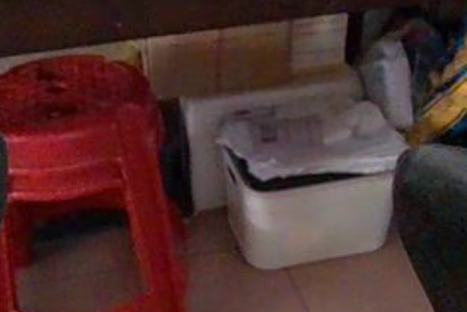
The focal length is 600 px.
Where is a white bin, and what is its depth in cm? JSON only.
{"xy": [287, 227], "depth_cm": 114.7}
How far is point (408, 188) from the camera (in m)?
0.096
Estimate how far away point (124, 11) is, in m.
0.645
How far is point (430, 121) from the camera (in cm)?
119.1
